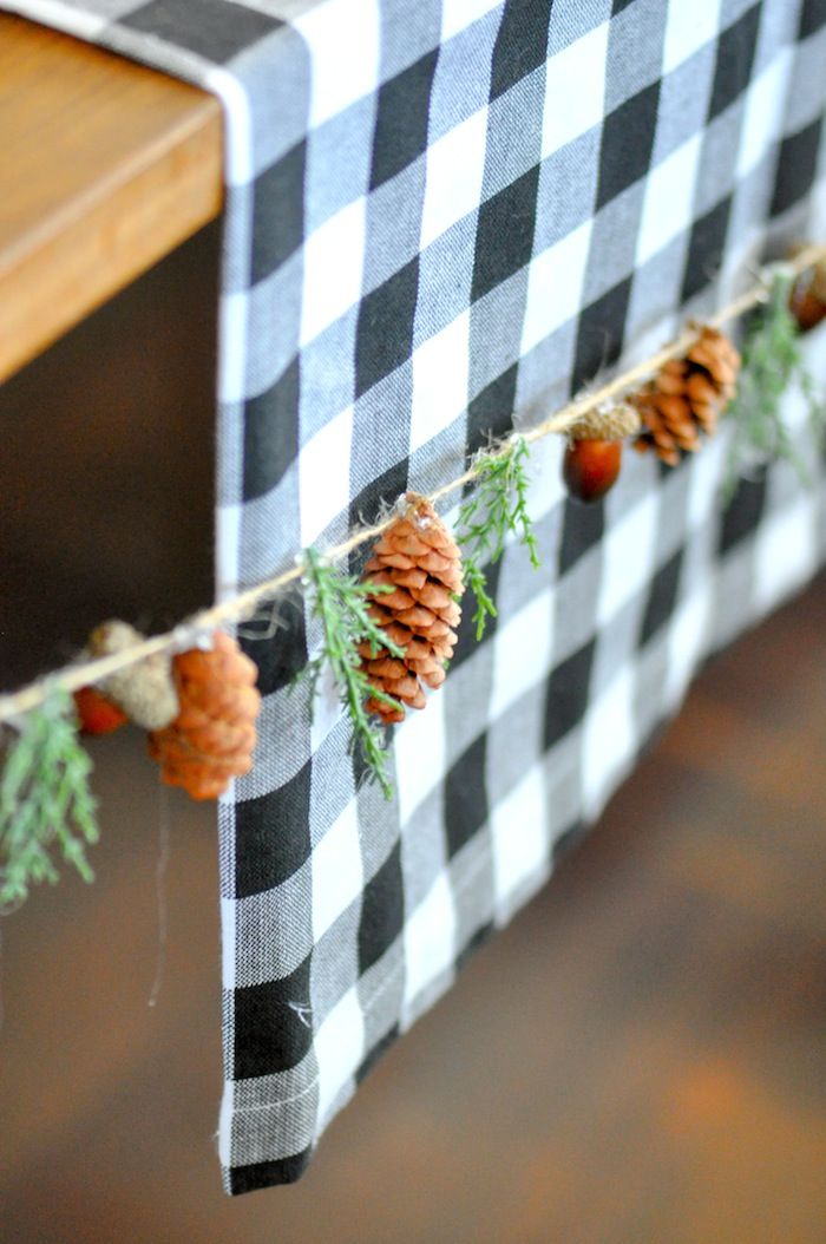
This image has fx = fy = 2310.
**Question:** Width across the evergreen sprig at (345,653), please. (in centimeters)
**Answer:** 2.1 centimetres

**Question:** So how far away from us is the evergreen sprig at (345,653) in this picture, in centimeters?
**Answer:** 54.8 centimetres

**Question:** Let's figure out how wide the pine cone at (413,607) is. (in centimeters)
**Answer:** 2.2 centimetres

**Question:** If I'm looking through this camera, how far away is the pine cone at (413,607), in centimeters?
**Answer:** 56.1 centimetres

**Question:** How long is the evergreen sprig at (345,653), measured along its longest visible side, in centimeters?
**Answer:** 6.2 centimetres

